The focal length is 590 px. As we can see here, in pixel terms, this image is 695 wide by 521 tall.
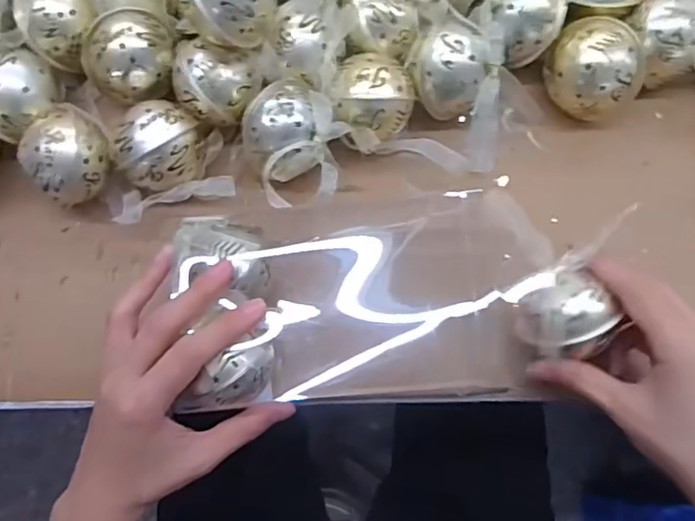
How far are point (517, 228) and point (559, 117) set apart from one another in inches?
4.68

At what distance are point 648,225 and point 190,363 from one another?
310 mm

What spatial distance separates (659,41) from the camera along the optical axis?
39.0 cm

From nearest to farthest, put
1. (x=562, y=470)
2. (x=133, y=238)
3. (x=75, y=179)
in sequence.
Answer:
(x=75, y=179)
(x=133, y=238)
(x=562, y=470)

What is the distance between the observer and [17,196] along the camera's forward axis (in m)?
0.40

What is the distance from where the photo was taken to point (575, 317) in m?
0.33

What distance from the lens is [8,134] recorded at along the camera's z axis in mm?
371

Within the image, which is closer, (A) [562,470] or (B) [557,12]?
(B) [557,12]

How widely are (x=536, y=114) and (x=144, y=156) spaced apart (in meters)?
0.26

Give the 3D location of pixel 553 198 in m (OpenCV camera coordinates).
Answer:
(0.138, -0.040, 0.410)

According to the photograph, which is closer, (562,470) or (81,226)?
(81,226)

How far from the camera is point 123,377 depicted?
31.0 centimetres

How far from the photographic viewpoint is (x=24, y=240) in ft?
1.26

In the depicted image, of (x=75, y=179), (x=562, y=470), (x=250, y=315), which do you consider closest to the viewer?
(x=250, y=315)

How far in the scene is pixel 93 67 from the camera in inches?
14.74

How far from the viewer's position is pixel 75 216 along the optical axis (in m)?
0.39

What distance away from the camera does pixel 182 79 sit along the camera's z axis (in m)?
0.37

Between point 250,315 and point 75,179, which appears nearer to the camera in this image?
point 250,315

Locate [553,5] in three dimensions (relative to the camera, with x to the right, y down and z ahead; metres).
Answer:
(0.126, -0.156, 0.387)

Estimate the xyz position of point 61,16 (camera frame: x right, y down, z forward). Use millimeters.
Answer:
(-180, -151, 374)

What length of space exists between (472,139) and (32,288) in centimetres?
30.3

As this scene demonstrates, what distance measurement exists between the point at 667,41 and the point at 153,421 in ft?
1.25
